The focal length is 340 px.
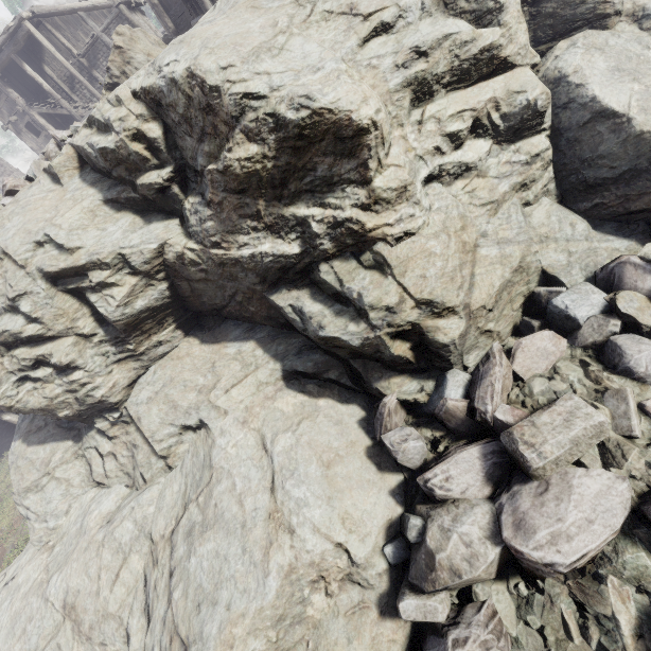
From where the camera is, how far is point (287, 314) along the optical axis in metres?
5.90

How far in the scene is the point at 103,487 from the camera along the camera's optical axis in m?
8.35

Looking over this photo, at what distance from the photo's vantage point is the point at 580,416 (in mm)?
3789

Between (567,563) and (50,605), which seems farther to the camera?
(50,605)

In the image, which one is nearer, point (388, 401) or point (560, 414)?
point (560, 414)

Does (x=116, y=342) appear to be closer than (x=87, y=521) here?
Yes

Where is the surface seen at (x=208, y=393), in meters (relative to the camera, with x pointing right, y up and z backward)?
(-2.43, -1.42, -7.01)

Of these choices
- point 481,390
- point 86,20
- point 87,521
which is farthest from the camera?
point 86,20

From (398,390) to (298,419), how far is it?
192 centimetres

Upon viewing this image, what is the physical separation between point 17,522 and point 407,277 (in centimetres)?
1813

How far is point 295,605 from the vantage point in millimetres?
4473

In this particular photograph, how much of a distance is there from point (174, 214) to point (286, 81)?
3218 mm

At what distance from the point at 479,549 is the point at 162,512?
5.85 metres

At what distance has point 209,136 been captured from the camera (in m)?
4.93

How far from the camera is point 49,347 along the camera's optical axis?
6.75m

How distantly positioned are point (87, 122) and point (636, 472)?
9234 millimetres

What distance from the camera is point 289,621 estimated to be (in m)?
4.40

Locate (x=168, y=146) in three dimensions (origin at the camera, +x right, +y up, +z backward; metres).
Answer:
(-2.51, 2.84, -5.40)

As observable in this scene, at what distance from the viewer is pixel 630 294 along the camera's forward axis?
4570 mm

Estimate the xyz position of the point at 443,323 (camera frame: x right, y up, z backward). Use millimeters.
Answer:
(1649, 20, -4748)

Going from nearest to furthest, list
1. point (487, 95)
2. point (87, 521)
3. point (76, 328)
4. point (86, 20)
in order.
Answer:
point (487, 95) → point (76, 328) → point (87, 521) → point (86, 20)

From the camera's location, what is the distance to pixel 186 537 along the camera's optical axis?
224 inches

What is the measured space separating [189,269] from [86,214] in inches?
83.9
